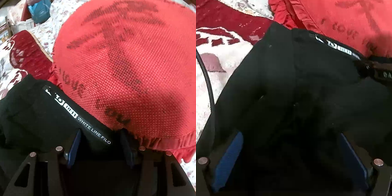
So how far away from us is the point at (290, 23) in this picture? Tell me briefly. The depth is 0.256 m.
So how far away from us is the point at (277, 86) in this picture? Tell me briefly. The depth is 0.139 m.
So how far away from us is the point at (211, 193) in this picture? Tell me briefly. The depth is 0.044 m.
So how far away from us is the point at (339, 35) in this picture? Tell me briefly. The depth is 0.236 m.
